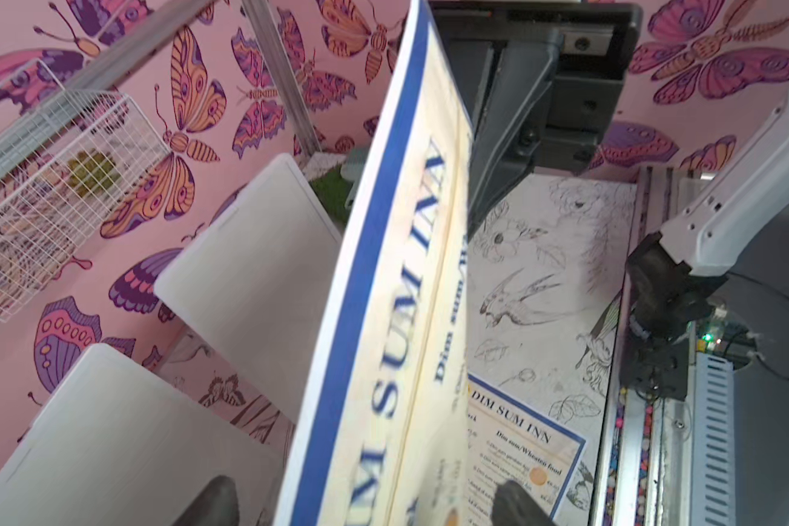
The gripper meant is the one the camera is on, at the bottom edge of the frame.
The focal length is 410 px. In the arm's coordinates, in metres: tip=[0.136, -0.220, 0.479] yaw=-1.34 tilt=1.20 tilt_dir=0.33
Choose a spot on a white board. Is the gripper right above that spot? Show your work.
White board: at (121, 451)
Where the gripper would land: (367, 503)
Error right in the picture: about -0.335 m
Error up in the picture: about 0.127 m
Picture right, in the arm's axes = (cos(yaw), sin(yaw)) = (cos(-1.34), sin(-1.34)) = (0.229, -0.973)
Picture up, in the arm's axes = (-sin(yaw), cos(yaw)) = (0.973, 0.229)
Move = error right * picture right + error up * picture up = -0.335 * (0.229, -0.973) + 0.127 * (0.973, 0.229) = (0.047, 0.355) m
New position = tip + move = (0.136, -0.220) + (0.047, 0.355) = (0.183, 0.135) m
Length of the move = sqrt(0.047^2 + 0.355^2) = 0.358 m
Lined up (within 0.02 m)? 0.358 >= 0.02, so no
